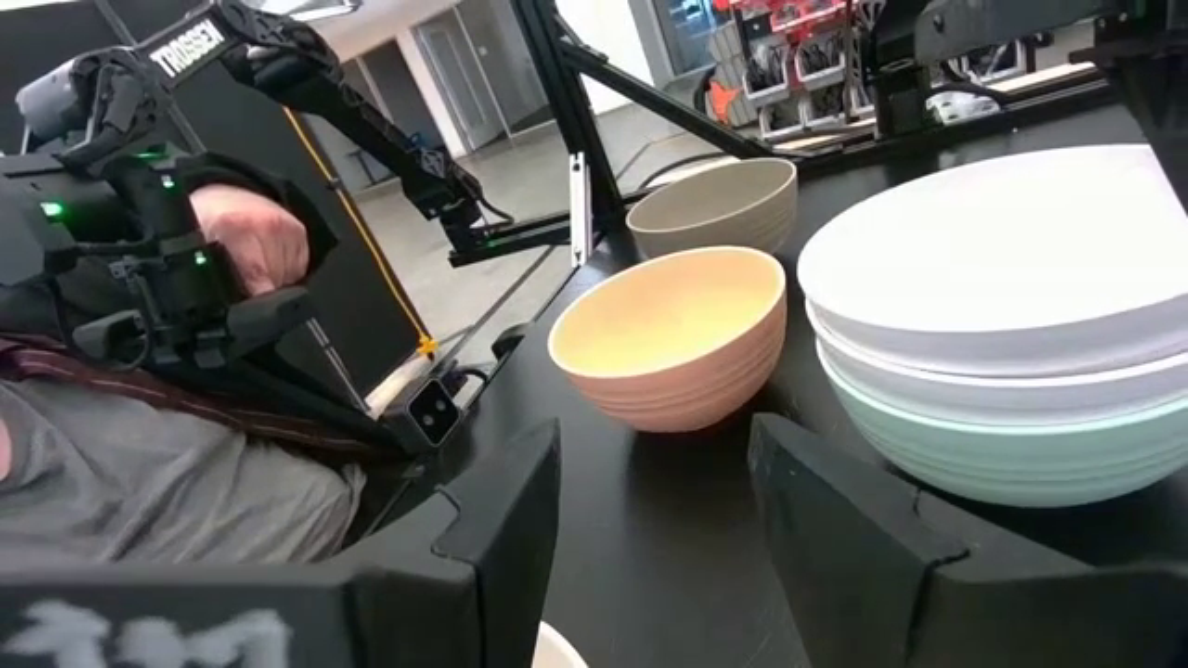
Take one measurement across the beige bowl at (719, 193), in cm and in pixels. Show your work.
Physical size ≈ 14.5 cm
Edge pixels: (629, 211), (794, 203)
Apparent size = √((794 - 629)² + (211 - 203)²) = 165 px
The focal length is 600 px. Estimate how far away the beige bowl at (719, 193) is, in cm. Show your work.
Distance = focal length · physical size / apparent size = 600 · 14.5 / 165 = 52.7 cm
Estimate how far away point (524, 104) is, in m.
4.310
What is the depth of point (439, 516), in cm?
6.6
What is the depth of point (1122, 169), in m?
0.238
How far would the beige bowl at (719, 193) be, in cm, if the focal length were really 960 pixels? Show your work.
Distance = focal length · physical size / apparent size = 960 · 14.5 / 165 = 84.4 cm
